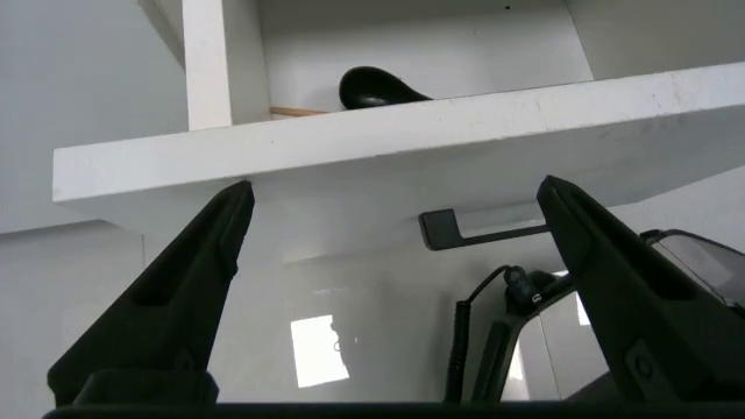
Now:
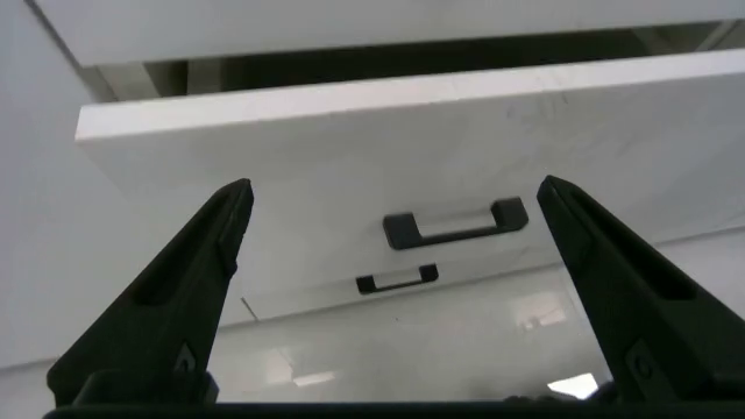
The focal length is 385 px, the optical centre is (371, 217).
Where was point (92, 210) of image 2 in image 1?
[101, 70]
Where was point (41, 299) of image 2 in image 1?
hidden
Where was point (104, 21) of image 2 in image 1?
out of view
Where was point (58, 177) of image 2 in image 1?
[60, 29]
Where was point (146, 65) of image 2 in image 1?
out of view
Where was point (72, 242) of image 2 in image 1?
[88, 107]
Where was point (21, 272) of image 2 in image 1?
[46, 138]
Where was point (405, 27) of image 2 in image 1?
out of view
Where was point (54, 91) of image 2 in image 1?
out of view
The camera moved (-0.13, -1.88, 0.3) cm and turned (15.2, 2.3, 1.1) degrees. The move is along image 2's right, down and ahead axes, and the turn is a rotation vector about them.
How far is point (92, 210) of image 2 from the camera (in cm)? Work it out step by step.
Same point in image 1: (101, 70)
Lens distortion: small
Corrected for the turn = (101, 70) rotated by (-15.2, -2.3, -1.1) degrees = (93, 181)
Parallax in y = 181 - 210 = -29 px
Pixels from centre = 181 - 217 = -36 px
Depth = (focal length · move down - pixels from centre · move ahead) / parallax = (385 · (-1.88) - (-36) · 0.3) / (-29) = (-723.8 - (-10.8)) / (-29) = -713 / (-29) = 24.6 cm
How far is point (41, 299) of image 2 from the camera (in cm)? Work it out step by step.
Same point in image 1: hidden, so can't triangulate
Estimated depth ≈ 31.8 cm
